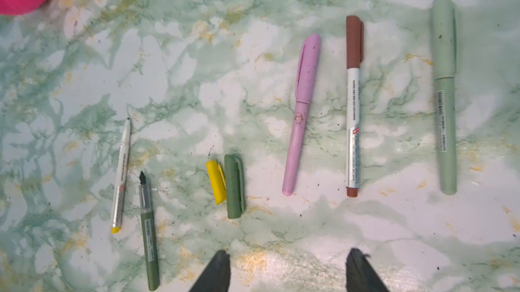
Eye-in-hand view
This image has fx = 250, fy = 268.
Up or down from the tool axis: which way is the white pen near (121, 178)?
down
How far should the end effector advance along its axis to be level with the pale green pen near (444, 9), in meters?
0.135
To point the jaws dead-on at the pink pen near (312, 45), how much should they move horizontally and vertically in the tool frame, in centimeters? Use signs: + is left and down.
[-2.5, -4.5]
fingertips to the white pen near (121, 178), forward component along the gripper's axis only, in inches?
7.0
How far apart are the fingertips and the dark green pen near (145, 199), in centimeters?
25.2
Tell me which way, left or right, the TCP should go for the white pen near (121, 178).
left
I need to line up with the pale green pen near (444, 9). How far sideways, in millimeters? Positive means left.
-117
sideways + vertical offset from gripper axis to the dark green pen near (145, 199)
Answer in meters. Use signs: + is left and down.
[0.159, 0.116]
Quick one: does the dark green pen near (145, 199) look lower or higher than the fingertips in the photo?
higher
